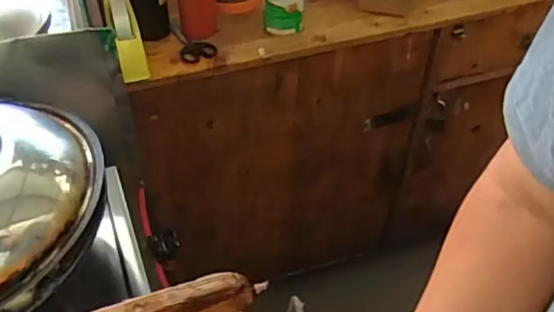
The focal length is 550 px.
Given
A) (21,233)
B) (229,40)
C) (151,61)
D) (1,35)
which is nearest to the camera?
(21,233)

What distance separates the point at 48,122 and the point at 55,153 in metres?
0.043

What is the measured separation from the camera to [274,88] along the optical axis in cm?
104.8

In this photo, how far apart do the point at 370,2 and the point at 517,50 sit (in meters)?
0.334

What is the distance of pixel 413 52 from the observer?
1085 mm

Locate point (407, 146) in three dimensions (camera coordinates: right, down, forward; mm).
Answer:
(288, -22, 1268)

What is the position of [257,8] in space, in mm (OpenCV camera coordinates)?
(-41, -292, 1077)

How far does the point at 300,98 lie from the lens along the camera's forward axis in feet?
3.600

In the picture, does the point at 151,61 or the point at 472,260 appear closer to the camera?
the point at 472,260

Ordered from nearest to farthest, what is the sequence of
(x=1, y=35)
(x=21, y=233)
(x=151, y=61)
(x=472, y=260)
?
(x=472, y=260)
(x=21, y=233)
(x=1, y=35)
(x=151, y=61)

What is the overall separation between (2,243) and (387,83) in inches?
32.03

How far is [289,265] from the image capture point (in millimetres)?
1440

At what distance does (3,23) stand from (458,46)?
0.837 metres

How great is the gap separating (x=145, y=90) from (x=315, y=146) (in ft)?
1.395

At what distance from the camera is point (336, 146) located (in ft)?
4.000

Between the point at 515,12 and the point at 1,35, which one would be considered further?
the point at 515,12

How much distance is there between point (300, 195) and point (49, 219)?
76.4cm

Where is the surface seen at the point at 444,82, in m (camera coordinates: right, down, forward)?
(0.341, -0.154, 1.175)

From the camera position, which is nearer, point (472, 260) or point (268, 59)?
point (472, 260)

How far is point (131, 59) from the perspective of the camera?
0.890 meters

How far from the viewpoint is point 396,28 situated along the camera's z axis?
1.039 m

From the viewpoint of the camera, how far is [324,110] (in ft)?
3.741

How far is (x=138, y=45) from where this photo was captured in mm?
879
